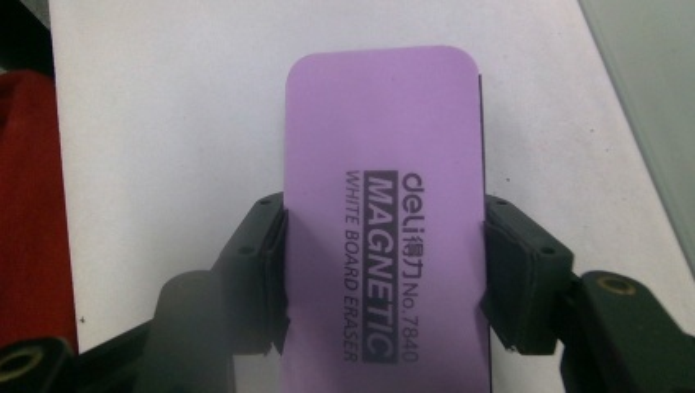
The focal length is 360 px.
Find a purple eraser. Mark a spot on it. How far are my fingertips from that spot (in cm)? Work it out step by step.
Where the fingertips would meet: pixel (375, 216), depth ~ 11.2 cm
Purple eraser: pixel (384, 257), depth ~ 7.6 cm
Ahead = object depth - fingertip depth = 7.6 - 11.2 = -3.6 cm
Right of the fingertips ~ -0.1 cm
Down from the fingertips ~ 0.7 cm
Straight-line distance = sqrt(ahead**2 + right**2 + down**2) = sqrt((-3.6)**2 + (-0.1)**2 + 0.7**2) = 3.7 cm
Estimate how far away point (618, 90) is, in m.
0.123
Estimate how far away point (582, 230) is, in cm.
11.6
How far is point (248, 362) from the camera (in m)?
0.103
